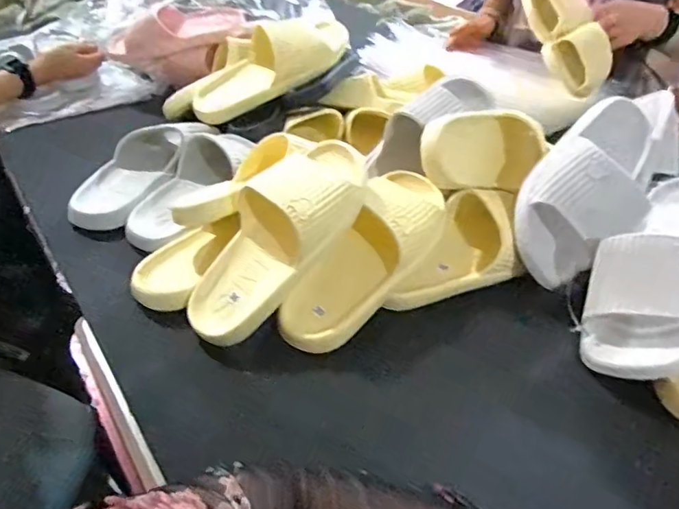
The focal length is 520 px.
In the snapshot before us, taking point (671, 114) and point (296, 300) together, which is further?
point (671, 114)

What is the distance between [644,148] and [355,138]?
365mm

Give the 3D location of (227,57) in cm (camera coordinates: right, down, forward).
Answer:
(-18.9, -33.0, 85.8)

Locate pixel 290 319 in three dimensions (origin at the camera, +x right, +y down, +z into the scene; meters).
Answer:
(-0.048, 0.063, 0.502)

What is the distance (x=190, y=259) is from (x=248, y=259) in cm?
9.0

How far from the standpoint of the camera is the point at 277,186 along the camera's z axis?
1.754 ft

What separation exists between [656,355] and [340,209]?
0.308 meters

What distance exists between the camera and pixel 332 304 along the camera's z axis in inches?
20.36

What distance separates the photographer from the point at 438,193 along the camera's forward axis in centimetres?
59.6

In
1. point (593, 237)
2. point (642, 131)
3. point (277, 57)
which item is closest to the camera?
point (593, 237)

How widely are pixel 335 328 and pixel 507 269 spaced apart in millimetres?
208

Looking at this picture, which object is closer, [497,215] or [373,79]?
[497,215]

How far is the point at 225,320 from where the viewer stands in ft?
1.615

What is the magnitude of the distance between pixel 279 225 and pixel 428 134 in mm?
184

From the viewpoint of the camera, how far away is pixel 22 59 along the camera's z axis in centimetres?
87.6

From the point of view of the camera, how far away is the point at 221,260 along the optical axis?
0.522m

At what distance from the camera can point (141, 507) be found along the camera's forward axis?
0.680 feet

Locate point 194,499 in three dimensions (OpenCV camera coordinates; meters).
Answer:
(-0.064, 0.108, 0.223)

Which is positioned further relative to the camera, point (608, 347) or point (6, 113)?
point (6, 113)

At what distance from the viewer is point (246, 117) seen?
78.1cm

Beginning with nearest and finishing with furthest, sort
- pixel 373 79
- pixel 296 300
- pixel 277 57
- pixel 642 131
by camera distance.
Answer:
pixel 296 300 < pixel 642 131 < pixel 277 57 < pixel 373 79

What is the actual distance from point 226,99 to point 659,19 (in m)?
0.775

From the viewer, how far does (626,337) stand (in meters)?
0.523
